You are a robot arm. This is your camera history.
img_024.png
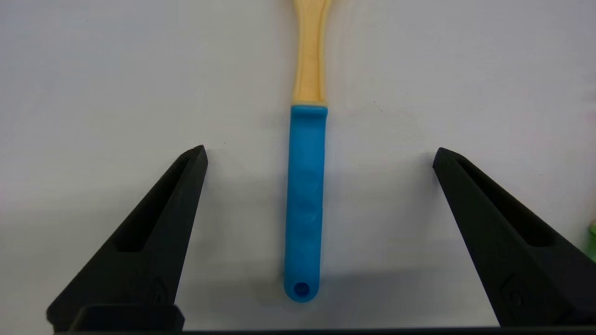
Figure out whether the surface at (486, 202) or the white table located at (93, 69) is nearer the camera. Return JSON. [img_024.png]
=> {"value": "surface at (486, 202)"}
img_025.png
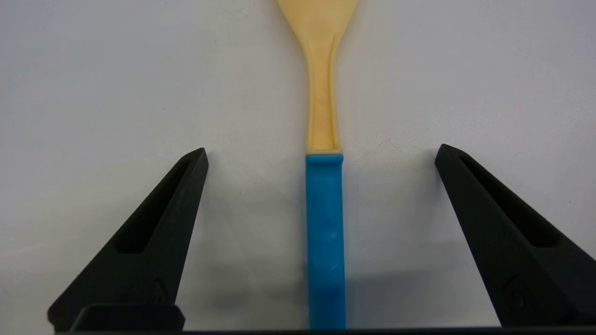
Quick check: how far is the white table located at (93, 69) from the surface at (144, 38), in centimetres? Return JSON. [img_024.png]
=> {"value_cm": 2.6}
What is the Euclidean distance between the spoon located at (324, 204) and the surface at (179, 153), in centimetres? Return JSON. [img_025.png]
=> {"value_cm": 6.7}
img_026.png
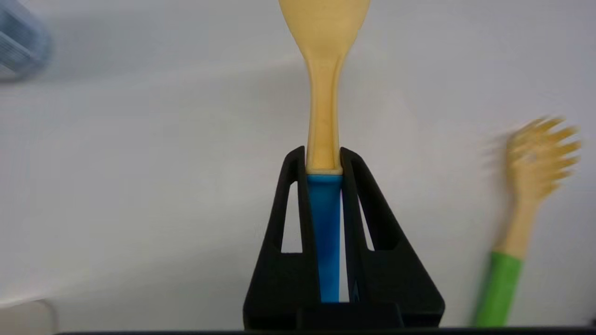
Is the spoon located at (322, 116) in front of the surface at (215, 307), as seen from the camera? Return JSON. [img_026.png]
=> {"value": true}
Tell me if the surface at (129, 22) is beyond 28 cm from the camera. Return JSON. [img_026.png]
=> {"value": false}
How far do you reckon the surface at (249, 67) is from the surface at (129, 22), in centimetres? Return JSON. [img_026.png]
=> {"value_cm": 9.2}
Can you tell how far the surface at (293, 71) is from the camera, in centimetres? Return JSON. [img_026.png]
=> {"value_cm": 21.6}
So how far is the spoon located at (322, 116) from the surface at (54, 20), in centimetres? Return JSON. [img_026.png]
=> {"value_cm": 22.1}
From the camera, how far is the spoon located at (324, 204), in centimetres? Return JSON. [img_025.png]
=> {"value_cm": 11.8}
